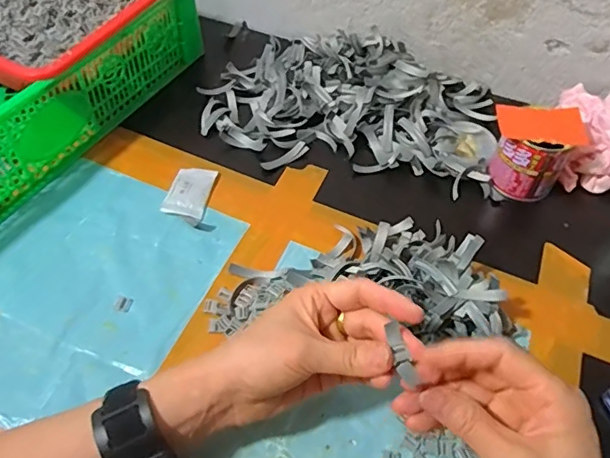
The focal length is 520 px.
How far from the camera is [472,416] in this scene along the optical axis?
0.283m

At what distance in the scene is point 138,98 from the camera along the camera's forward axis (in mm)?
606

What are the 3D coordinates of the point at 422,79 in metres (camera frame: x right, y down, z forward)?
(0.133, -0.169, 0.586)

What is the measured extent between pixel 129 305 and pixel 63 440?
0.464 ft

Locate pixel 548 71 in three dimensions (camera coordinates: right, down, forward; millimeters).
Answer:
(278, -181, 595)

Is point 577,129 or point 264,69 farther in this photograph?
point 264,69

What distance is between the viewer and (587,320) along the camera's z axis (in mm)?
439

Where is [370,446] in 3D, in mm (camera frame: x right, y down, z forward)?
(47, 156, 372)

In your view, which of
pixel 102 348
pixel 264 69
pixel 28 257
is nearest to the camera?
pixel 102 348

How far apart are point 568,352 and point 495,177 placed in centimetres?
19.5

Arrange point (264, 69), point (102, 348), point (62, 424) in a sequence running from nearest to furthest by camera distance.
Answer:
1. point (62, 424)
2. point (102, 348)
3. point (264, 69)

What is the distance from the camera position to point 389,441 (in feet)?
1.227

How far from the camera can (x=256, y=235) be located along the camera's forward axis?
486 mm

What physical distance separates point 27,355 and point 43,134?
21.7 cm

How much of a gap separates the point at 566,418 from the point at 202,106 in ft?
1.562

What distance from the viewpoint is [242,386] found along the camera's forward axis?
0.319 meters

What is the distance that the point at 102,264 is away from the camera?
0.459 meters

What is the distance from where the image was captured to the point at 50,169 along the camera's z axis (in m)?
0.531

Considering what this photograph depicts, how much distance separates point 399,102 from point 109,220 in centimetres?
32.8

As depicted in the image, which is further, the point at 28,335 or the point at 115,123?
the point at 115,123

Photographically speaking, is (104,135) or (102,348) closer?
(102,348)

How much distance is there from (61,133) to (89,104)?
0.042 m

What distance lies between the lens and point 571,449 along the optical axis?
26.1 centimetres
